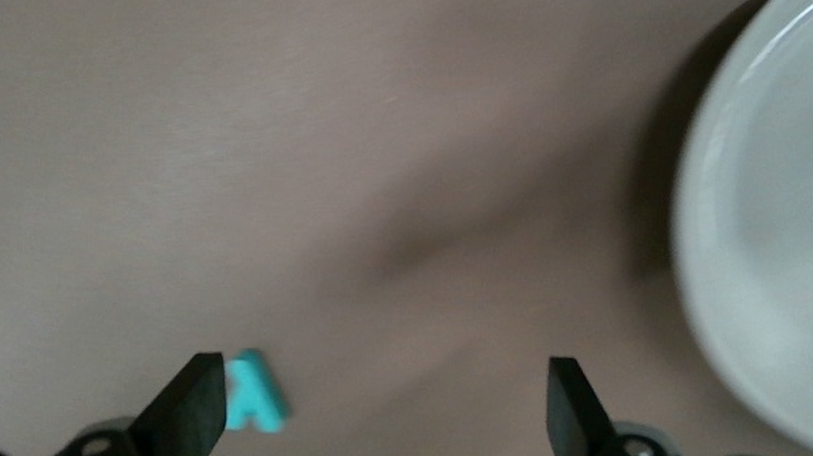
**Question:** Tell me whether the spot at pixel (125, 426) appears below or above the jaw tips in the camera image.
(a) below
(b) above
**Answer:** a

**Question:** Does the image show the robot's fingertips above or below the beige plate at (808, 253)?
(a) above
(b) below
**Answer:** b

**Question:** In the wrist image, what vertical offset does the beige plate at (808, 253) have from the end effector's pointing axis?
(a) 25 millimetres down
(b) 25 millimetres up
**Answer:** b

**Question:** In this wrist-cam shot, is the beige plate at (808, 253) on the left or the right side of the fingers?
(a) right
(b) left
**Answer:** a

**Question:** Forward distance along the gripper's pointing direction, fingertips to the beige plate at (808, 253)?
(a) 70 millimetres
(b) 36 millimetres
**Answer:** b

